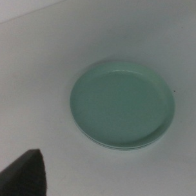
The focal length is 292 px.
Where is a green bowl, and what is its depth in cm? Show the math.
Position in the image: (123, 103)
Endpoints: (70, 105), (174, 105)
Apparent size = 174 - 70 = 104 px
Real size ≈ 19.3 cm
Distance from the camera = focal length × real size / apparent size = 292 × 19.3 / 104 = 54.2 cm
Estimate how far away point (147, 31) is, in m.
0.694
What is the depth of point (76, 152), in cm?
49.3
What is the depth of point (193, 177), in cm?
47.9
